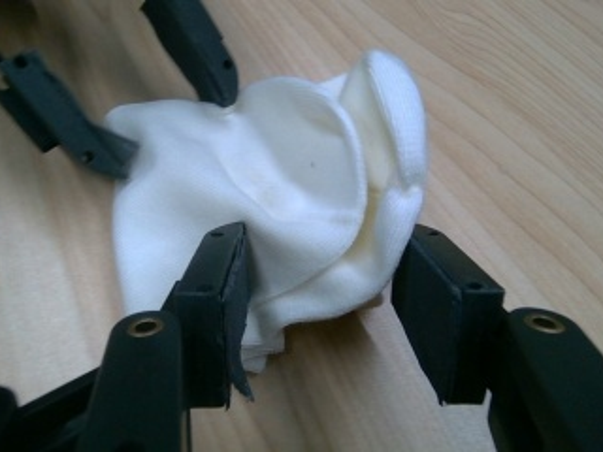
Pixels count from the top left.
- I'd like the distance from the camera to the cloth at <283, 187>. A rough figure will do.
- 0.10 m
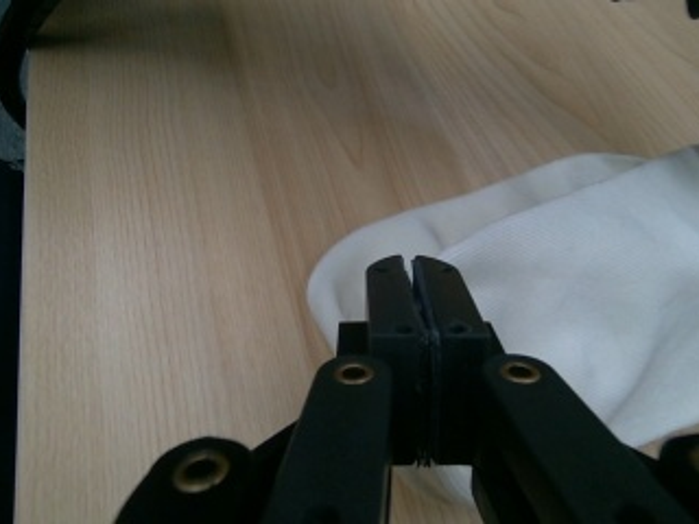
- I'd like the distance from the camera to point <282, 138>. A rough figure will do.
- 0.20 m
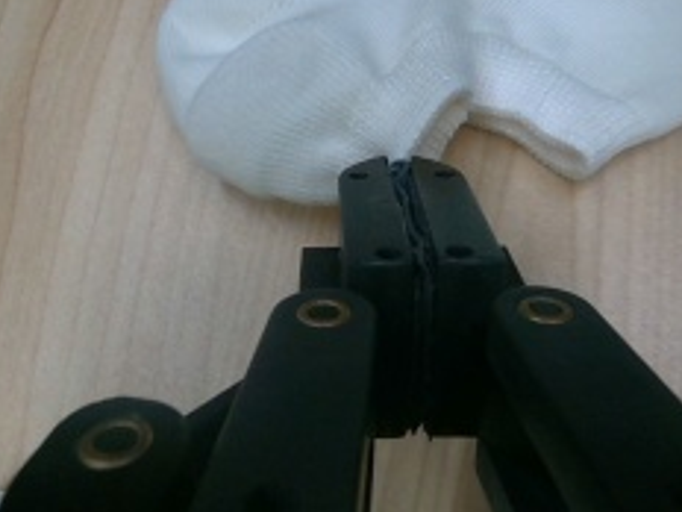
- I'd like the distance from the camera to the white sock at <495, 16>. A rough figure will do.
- 0.10 m
